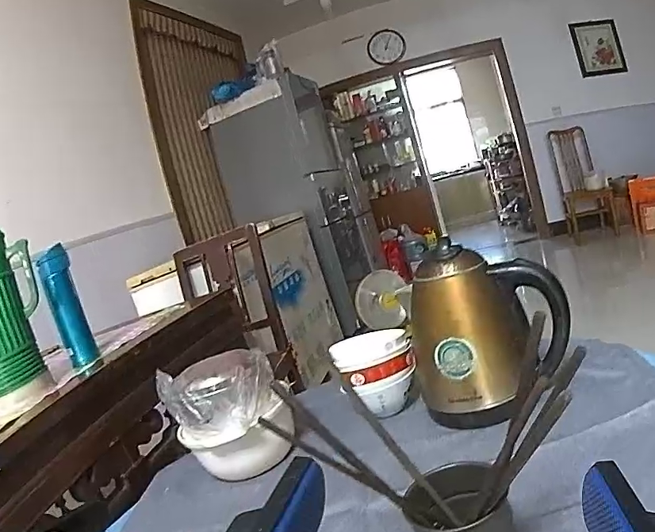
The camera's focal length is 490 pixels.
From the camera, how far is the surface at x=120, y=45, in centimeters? 246.1 cm
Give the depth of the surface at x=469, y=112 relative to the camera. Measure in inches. 177.9 in
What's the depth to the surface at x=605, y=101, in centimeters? 393.5 cm
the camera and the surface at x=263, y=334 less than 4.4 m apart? Yep
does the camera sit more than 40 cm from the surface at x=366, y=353 Yep
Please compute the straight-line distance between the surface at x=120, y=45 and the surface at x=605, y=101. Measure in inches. 160.8 in
